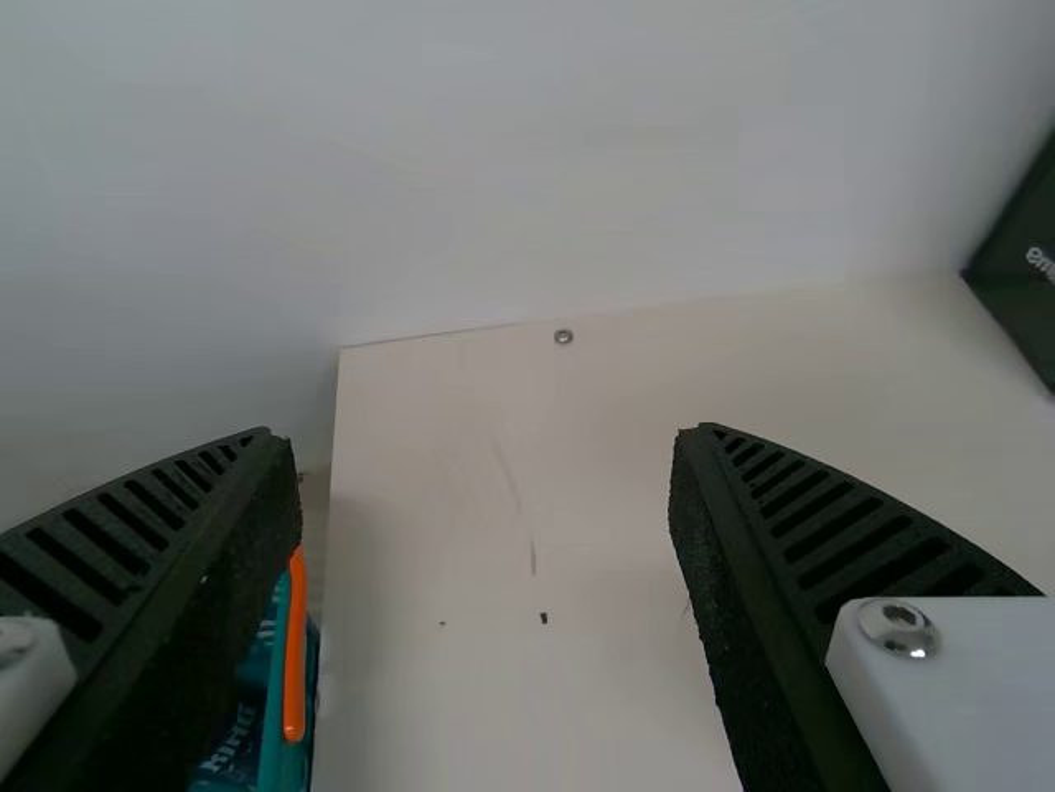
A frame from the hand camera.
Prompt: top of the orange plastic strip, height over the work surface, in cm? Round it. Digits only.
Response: 7

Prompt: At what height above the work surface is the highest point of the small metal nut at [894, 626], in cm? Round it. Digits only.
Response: 30

